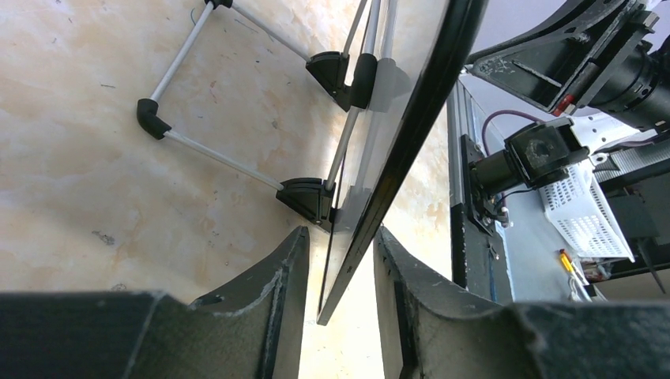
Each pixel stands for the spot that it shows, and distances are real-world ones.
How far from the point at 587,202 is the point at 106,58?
0.93 meters

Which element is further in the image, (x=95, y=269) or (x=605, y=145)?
(x=605, y=145)

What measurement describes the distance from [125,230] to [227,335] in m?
0.15

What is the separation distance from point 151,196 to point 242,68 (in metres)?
0.14

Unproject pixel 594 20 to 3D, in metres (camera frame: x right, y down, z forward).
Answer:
(0.203, -0.135, 0.270)

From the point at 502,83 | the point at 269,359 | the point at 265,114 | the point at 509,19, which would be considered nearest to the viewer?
the point at 269,359

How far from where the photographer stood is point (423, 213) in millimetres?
408

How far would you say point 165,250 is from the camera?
0.18 metres

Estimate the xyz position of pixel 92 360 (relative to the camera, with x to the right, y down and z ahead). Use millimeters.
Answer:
(-22, 15, 30)

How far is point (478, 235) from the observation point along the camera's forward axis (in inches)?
19.06

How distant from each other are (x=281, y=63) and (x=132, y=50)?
0.14m

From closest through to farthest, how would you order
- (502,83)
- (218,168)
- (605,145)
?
(218,168), (502,83), (605,145)

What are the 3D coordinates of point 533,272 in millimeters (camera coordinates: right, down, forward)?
(341, 147, 598)

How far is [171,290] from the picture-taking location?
177mm

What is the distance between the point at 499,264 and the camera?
491 millimetres

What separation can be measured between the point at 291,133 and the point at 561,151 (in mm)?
376

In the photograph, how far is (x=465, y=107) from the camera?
726mm

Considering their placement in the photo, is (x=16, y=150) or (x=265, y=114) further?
(x=265, y=114)

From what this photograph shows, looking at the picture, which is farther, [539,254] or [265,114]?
[539,254]

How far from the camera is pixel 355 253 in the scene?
106 mm

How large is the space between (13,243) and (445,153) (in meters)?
0.50

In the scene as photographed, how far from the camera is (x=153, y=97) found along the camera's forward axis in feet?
0.69

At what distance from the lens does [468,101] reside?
764mm
